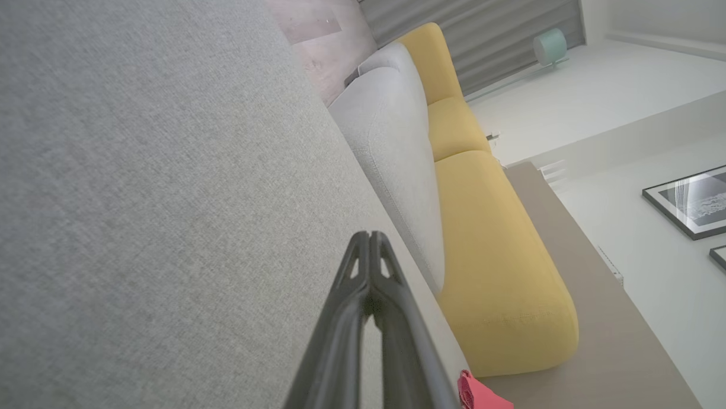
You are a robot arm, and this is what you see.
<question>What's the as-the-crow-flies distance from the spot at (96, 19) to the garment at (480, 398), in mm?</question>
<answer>about 635 millimeters</answer>
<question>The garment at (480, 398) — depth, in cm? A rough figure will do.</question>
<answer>about 47 centimeters</answer>
